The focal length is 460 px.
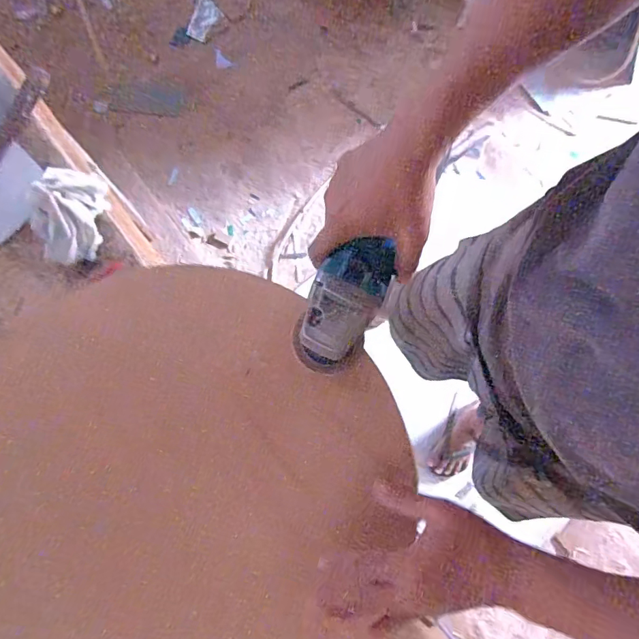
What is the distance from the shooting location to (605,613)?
1.116 feet

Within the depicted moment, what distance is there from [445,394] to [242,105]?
1155mm

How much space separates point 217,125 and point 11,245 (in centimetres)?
111.9

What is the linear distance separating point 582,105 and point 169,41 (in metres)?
1.337

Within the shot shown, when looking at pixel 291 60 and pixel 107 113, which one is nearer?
pixel 107 113

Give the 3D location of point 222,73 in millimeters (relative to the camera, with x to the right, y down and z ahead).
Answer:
(-326, -832, 1603)

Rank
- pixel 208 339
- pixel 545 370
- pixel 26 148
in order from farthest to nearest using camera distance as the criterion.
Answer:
pixel 26 148 > pixel 208 339 > pixel 545 370

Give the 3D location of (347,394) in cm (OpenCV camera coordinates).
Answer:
(3.1, 8.4, 50.8)

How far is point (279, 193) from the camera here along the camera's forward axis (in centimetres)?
147.7

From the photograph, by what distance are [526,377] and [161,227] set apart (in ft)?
3.904

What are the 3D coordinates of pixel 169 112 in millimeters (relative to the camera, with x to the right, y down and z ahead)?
(-488, -675, 1550)

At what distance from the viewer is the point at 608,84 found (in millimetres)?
1433

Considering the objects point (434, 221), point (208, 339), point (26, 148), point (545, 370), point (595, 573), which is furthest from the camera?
point (434, 221)

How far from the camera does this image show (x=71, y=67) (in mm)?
1470

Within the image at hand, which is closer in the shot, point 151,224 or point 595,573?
point 595,573

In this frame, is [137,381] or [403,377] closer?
[137,381]

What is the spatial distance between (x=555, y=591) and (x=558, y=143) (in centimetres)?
143.6

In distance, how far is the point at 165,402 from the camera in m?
0.539

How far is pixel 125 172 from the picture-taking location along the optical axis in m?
1.384

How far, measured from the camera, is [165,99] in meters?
1.548

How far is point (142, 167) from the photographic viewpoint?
1.430m

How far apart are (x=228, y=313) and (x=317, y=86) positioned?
50.78 inches

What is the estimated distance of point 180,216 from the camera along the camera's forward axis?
1.427m
